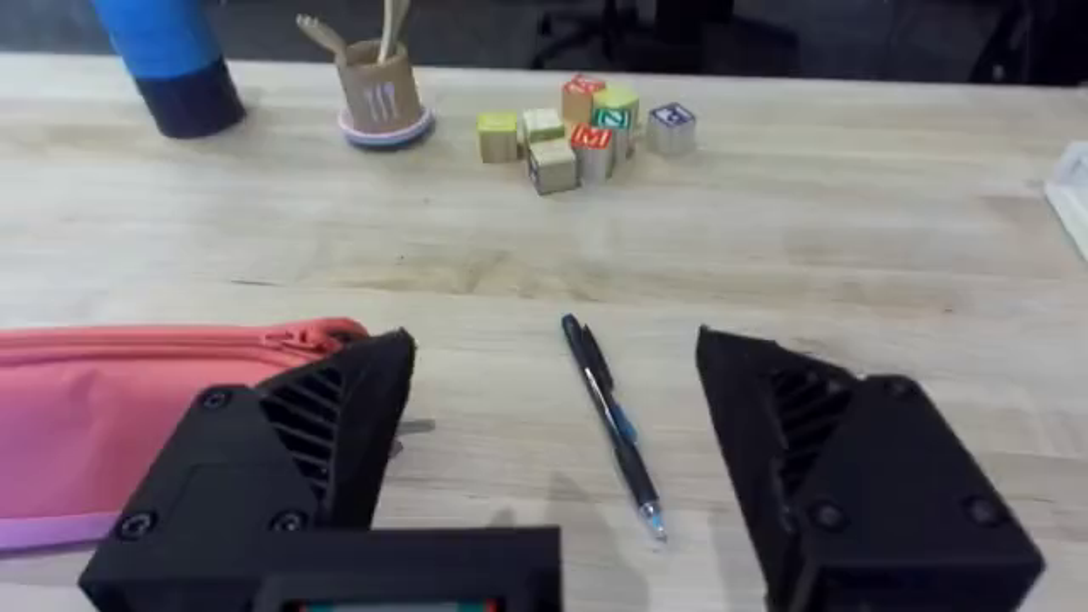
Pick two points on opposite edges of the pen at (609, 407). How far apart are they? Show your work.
True span ≈ 14.1 cm
Opposite edges: (571, 314), (664, 540)
Span in the image = √((664 − 571)² + (540 − 314)²) = 244 px
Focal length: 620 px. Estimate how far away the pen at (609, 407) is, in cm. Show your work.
Depth = focal length × true span ÷ span in the image = 620 × 14.1 ÷ 244 = 35.8 cm
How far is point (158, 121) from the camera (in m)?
0.537
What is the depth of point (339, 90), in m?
0.600
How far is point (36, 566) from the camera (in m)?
0.294
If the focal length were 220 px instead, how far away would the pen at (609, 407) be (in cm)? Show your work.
Depth = focal length × true span ÷ span in the image = 220 × 14.1 ÷ 244 = 12.7 cm
